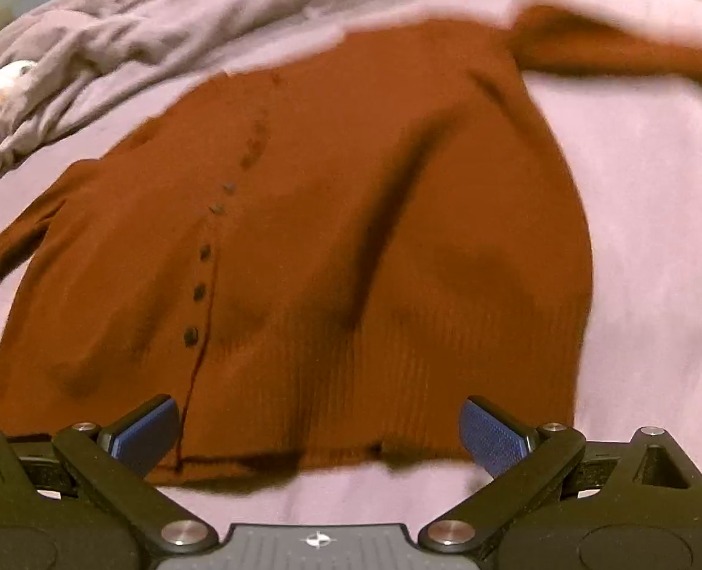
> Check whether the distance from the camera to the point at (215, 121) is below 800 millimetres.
yes
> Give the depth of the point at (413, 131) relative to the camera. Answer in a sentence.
The point at (413, 131) appears at a camera distance of 11.5 inches.
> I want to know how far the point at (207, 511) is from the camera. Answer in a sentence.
Measured from the camera, the point at (207, 511) is 7.5 inches away.
